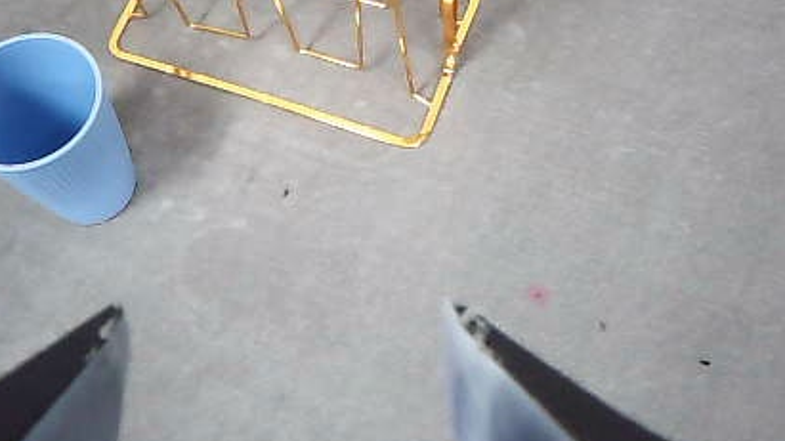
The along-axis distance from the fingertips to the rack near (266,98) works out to 430 mm.
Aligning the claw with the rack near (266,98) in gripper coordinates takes 22 mm left and 92 mm down.
